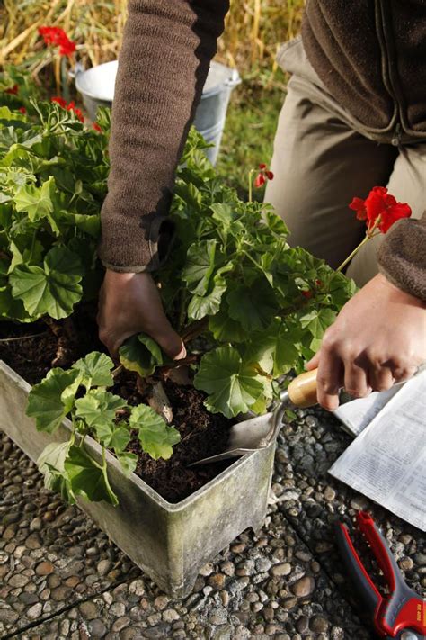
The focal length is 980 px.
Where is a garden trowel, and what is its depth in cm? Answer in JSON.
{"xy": [268, 421], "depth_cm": 121.4}
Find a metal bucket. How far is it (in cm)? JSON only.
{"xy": [205, 112], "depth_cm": 200.7}
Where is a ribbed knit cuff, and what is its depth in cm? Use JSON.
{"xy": [146, 248], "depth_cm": 115.4}
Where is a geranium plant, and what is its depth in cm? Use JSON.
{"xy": [93, 422], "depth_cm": 106.3}
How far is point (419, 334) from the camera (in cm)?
102.9
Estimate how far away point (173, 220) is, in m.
1.20
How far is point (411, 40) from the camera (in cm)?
131.5
